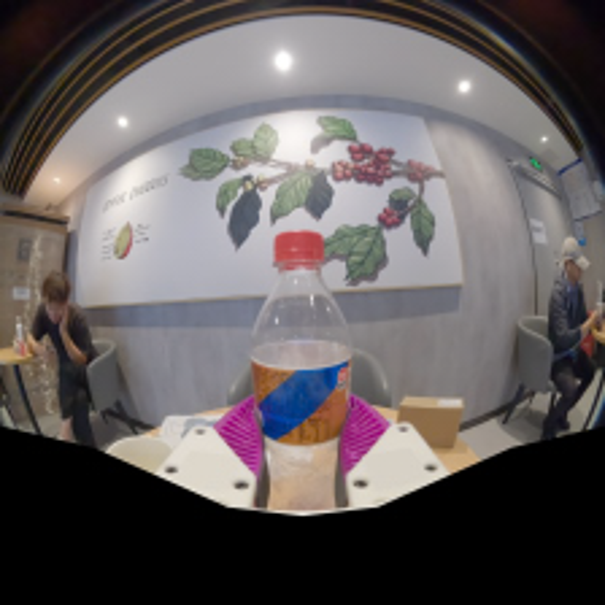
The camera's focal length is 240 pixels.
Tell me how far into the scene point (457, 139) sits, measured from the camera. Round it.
around 113cm
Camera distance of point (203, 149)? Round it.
around 122cm
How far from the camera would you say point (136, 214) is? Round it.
around 126cm
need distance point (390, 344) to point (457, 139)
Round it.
around 161cm
